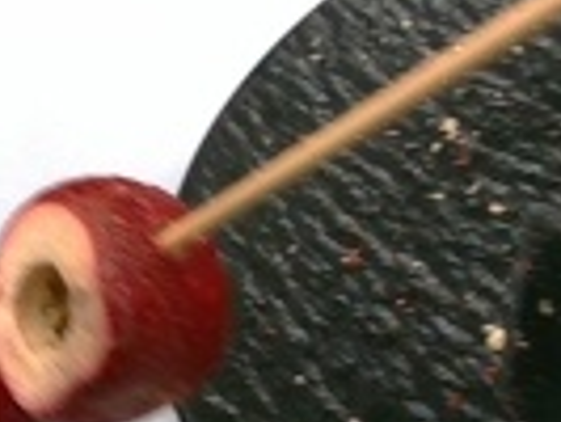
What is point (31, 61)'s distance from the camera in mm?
362

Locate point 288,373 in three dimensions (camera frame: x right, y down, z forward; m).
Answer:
(0.001, 0.033, 0.186)

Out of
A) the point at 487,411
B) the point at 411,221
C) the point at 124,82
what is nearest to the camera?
the point at 487,411

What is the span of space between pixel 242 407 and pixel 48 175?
0.148 meters

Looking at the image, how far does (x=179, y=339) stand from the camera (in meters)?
0.107

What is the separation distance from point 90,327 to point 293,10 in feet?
0.720

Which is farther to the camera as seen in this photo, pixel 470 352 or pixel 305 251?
pixel 305 251

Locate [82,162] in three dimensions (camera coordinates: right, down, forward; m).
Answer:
(-0.066, -0.016, 0.297)

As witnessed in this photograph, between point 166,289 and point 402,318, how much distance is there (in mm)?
94

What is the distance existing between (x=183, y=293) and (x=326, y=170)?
122mm

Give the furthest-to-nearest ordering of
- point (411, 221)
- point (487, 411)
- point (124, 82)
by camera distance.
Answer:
1. point (124, 82)
2. point (411, 221)
3. point (487, 411)

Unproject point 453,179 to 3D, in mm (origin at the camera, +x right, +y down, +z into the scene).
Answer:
(38, -7, 213)

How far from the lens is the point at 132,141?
11.59 inches

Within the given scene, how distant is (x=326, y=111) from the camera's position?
0.237 metres

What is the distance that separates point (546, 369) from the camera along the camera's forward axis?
0.306ft

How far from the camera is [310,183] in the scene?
22.5 cm

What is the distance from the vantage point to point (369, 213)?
21.4 cm

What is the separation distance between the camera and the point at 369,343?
0.617 ft

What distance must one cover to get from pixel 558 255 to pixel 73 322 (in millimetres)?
55

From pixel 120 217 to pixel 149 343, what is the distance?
15 millimetres

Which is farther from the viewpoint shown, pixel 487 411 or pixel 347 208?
pixel 347 208

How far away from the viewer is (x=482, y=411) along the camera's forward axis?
0.559 ft

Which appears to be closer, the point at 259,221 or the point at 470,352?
the point at 470,352
